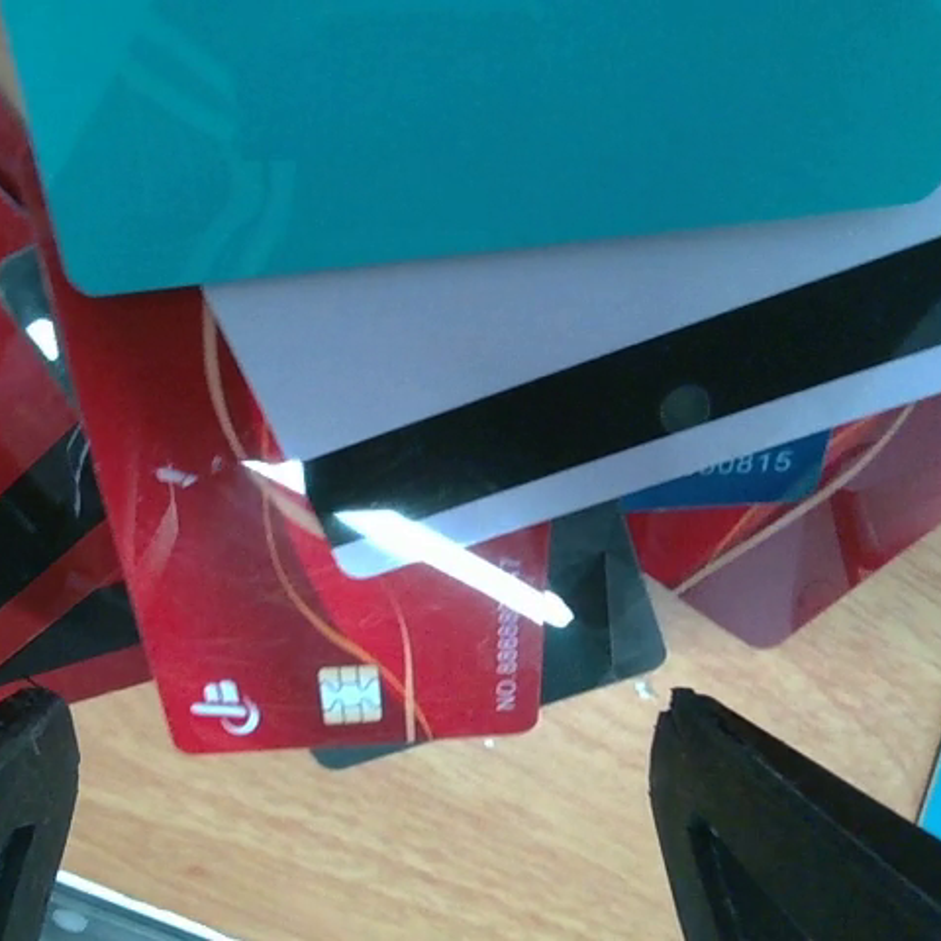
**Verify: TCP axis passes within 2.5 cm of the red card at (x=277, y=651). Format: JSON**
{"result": true}

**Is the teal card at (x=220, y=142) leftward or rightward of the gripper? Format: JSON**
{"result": "left"}

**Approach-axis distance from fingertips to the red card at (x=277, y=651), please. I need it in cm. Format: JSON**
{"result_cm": 1.4}

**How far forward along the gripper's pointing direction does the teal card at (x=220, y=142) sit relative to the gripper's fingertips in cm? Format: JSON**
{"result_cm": 0.9}

